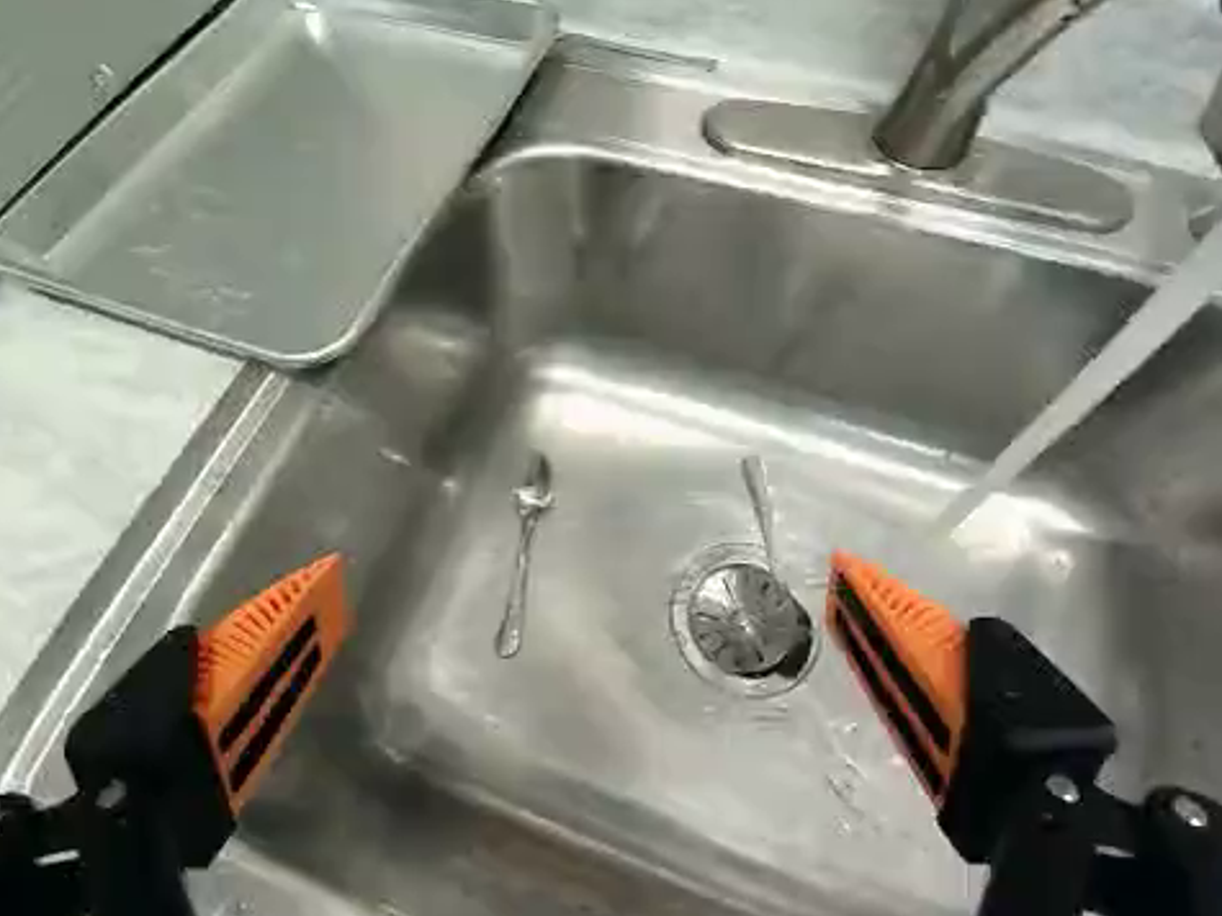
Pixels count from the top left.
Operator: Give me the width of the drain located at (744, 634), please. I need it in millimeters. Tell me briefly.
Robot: For the drain located at (744, 634), the width is 97 millimeters.
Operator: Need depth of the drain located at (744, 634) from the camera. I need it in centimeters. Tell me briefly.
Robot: From the viewpoint of this photo, the drain located at (744, 634) is 47.0 centimeters away.
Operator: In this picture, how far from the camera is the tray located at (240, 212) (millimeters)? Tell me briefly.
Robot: The tray located at (240, 212) has a depth from the camera of 376 millimeters.
